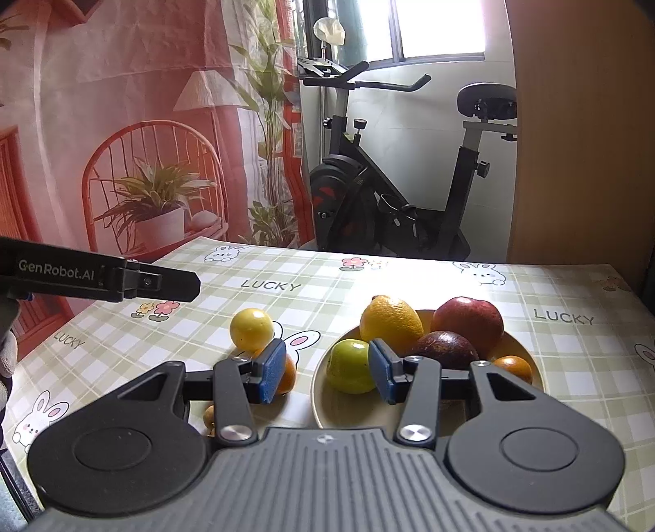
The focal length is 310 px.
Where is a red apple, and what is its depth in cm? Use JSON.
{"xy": [468, 324], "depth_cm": 23.3}
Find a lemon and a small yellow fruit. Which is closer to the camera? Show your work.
Lemon: pixel (390, 323), depth ≈ 25.0 cm
Small yellow fruit: pixel (251, 327), depth ≈ 29.2 cm
Depths: 25.0 < 29.2
Answer: lemon
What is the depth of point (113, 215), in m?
0.597
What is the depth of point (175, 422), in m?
0.055
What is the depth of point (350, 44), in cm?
135.8
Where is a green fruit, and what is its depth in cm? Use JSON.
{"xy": [350, 366], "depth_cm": 22.8}
